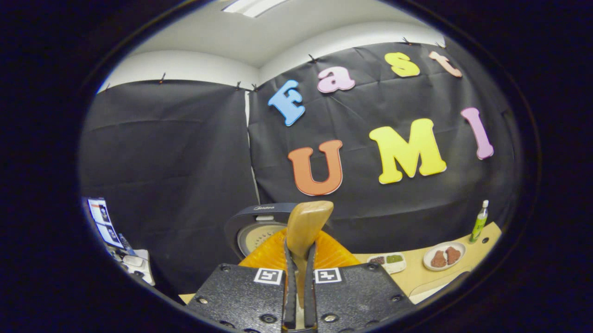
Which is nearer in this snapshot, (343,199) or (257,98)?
(343,199)

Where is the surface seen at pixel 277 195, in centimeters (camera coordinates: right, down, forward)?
(-11.0, 16.8, 82.1)

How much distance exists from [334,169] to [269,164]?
382mm

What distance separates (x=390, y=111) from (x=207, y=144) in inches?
39.45

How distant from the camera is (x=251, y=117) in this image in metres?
0.967

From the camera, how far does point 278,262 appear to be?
3.09 inches

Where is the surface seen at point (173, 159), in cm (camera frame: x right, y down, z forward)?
(-65.6, -6.2, 57.6)

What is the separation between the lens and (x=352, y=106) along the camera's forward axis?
65.6 cm

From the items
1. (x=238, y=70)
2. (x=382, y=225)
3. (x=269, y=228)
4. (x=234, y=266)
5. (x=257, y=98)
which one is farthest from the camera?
(x=238, y=70)

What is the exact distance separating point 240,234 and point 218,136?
79.3cm

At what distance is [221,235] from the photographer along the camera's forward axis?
670 millimetres

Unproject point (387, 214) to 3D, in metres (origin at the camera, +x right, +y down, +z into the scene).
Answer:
(0.410, 0.232, 0.551)

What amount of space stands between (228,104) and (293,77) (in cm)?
50.2

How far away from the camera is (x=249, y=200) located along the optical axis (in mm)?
839

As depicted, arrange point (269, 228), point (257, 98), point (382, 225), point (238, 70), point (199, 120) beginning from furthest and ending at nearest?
1. point (238, 70)
2. point (257, 98)
3. point (199, 120)
4. point (382, 225)
5. point (269, 228)

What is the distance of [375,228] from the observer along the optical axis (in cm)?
57.2

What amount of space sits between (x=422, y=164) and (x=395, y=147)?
0.529ft

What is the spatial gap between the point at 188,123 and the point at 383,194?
1111mm

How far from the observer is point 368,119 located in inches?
24.52

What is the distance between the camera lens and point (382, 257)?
436mm

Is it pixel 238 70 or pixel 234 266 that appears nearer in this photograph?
pixel 234 266

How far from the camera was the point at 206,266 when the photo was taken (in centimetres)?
53.6

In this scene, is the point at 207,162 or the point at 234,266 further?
the point at 207,162
